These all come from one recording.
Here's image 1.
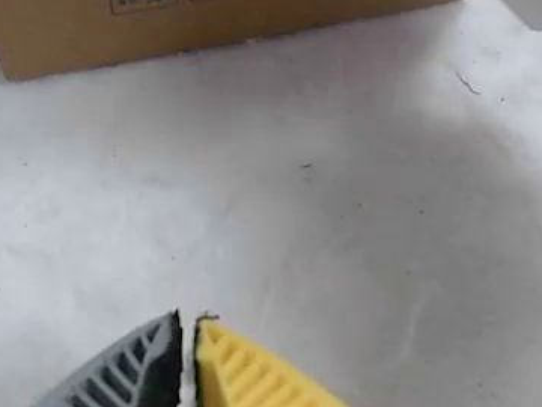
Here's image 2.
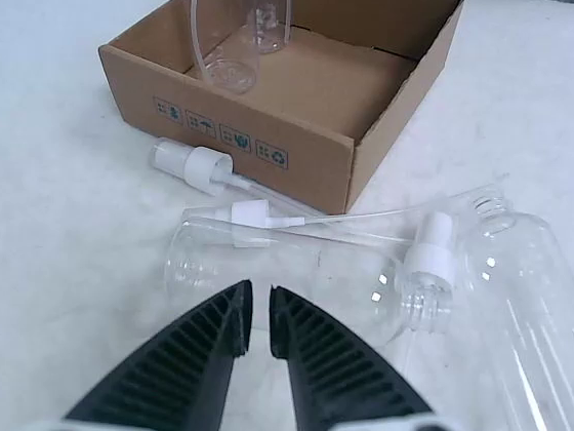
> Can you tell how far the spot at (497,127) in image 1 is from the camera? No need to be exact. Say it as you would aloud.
eight inches
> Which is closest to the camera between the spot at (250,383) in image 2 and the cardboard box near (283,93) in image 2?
the spot at (250,383) in image 2
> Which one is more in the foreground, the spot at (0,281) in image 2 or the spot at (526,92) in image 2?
the spot at (0,281) in image 2
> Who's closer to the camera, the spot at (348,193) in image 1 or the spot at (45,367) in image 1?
the spot at (45,367) in image 1
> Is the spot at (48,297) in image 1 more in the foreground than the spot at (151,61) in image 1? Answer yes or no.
yes
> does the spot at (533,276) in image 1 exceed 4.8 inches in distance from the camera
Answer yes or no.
yes
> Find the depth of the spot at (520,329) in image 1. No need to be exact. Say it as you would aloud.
seven inches
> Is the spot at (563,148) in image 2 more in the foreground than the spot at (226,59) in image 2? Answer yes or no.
yes
